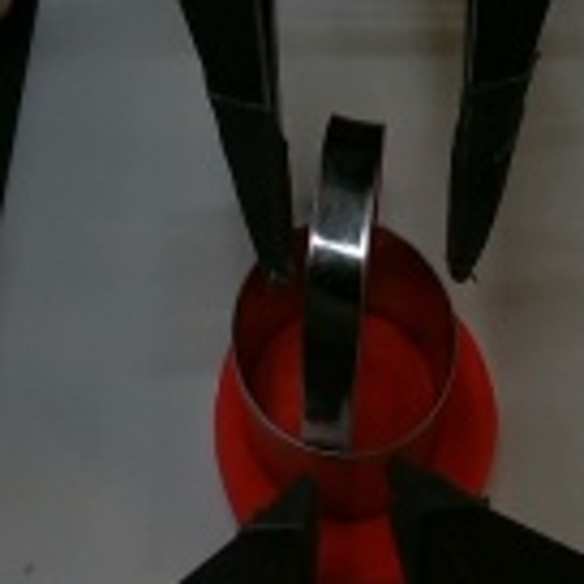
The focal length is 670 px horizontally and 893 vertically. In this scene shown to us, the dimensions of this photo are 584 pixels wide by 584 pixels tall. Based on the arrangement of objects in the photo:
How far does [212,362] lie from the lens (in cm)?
20.0

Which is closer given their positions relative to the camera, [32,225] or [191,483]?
[191,483]

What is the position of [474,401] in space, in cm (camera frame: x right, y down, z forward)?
(4.8, 2.1, 17.2)

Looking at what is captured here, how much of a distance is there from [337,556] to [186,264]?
0.09 m

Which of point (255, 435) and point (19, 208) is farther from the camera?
point (19, 208)

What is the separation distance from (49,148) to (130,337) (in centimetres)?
7.2

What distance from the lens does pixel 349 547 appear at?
15.7 cm

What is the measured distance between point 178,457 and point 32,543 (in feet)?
0.13

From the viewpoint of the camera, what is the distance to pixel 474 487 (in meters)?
0.16

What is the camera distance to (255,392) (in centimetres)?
16.9

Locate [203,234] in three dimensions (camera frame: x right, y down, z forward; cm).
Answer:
(-2.8, -1.4, 22.4)

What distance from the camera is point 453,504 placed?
0.11 m

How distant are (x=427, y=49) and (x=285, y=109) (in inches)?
2.41

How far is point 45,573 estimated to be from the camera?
17.0 centimetres

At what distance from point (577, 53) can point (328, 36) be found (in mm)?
99

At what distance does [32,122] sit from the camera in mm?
251

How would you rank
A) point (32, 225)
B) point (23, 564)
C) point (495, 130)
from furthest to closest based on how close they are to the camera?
1. point (32, 225)
2. point (23, 564)
3. point (495, 130)

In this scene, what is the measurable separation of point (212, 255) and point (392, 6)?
120 millimetres

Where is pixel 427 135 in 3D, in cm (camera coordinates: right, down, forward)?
(4.9, -4.2, 24.5)

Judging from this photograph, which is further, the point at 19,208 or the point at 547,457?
the point at 19,208

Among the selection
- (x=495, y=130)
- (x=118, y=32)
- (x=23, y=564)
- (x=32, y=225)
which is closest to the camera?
(x=495, y=130)

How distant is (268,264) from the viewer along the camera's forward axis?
0.535 feet

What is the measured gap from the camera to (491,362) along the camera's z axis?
197 mm
